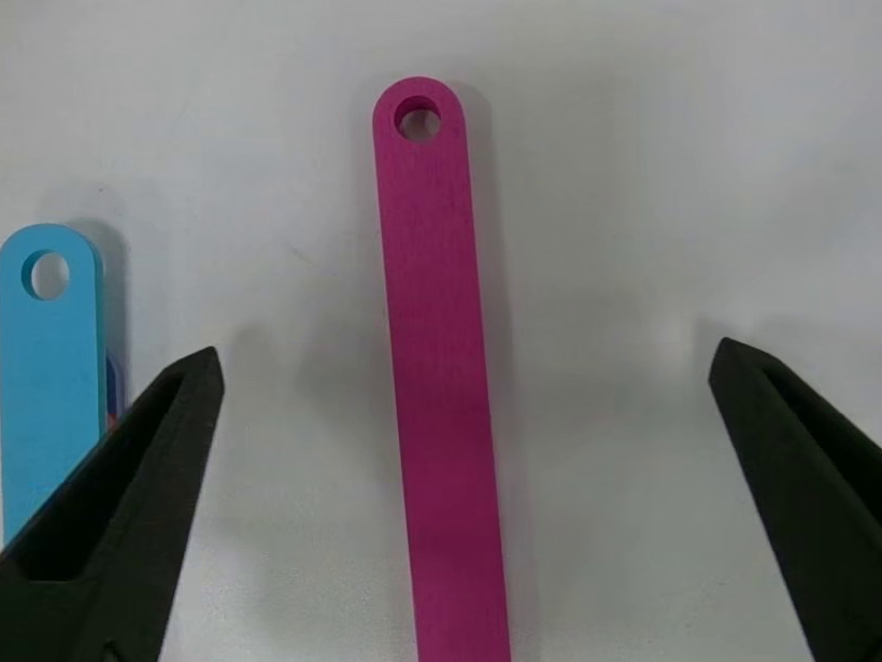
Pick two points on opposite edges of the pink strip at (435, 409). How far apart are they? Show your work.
Real size ≈ 1.8 cm
Edges: (396, 413), (490, 405)
Apparent size = √((490 − 396)² + (413 − 405)²) = 94 px
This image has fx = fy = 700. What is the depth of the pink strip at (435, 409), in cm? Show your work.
Distance from the camera = focal length × real size ÷ apparent size = 700 × 1.8 ÷ 94 = 13.4 cm
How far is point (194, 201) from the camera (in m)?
0.144
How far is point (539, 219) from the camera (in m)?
0.140
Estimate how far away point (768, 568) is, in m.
0.136
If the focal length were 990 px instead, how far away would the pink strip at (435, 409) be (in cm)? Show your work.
Distance from the camera = focal length × real size ÷ apparent size = 990 × 1.8 ÷ 94 = 19.0 cm
